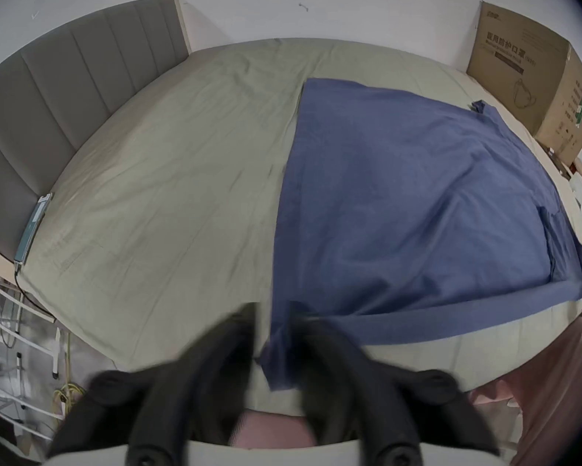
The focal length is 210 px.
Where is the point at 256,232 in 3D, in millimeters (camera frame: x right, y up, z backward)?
(-31, 1, -191)

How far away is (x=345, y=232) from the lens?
18.9 cm

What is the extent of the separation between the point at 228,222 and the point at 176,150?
0.167 m

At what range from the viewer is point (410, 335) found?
14.2 centimetres

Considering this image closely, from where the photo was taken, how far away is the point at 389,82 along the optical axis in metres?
0.384

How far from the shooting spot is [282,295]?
0.162m

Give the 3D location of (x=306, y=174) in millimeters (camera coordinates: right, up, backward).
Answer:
(18, 64, -225)

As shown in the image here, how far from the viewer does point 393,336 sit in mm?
143

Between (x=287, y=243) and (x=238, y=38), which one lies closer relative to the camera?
(x=287, y=243)

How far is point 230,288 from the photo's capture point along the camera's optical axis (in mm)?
165

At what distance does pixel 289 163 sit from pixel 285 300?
0.503 ft

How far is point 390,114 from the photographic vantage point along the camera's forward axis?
299 millimetres

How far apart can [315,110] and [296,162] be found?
0.131 meters

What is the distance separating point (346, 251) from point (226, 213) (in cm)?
11.9

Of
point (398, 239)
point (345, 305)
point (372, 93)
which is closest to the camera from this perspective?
point (345, 305)

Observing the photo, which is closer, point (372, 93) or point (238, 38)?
point (372, 93)

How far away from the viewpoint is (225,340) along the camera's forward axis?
0.253 feet

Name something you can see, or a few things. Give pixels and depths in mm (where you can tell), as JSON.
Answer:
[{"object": "shirt", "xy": [415, 221], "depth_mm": 195}, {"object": "grey headboard", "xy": [31, 106]}]
